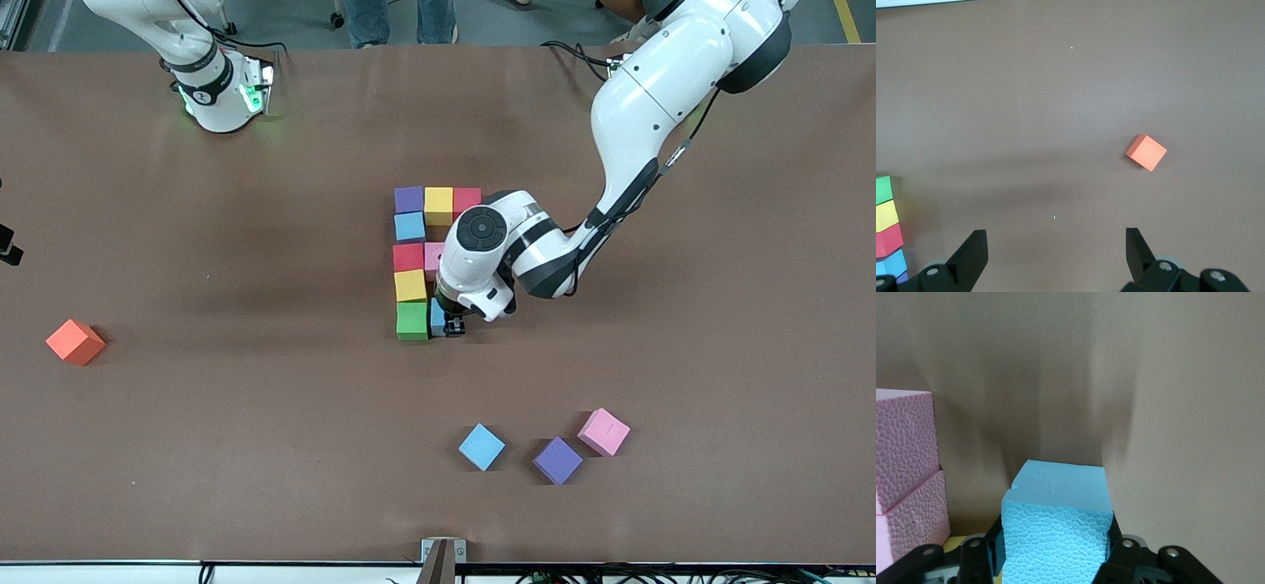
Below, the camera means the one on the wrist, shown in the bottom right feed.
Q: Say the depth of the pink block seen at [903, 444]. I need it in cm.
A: Roughly 13.7 cm
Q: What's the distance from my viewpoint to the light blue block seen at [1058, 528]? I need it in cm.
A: Roughly 12.2 cm
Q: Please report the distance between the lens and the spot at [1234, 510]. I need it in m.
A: Roughly 0.196 m
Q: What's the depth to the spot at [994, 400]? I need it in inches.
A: Roughly 6.5 in
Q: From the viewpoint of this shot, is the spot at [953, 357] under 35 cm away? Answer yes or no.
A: Yes
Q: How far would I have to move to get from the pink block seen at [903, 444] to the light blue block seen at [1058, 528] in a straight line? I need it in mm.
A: Roughly 103 mm
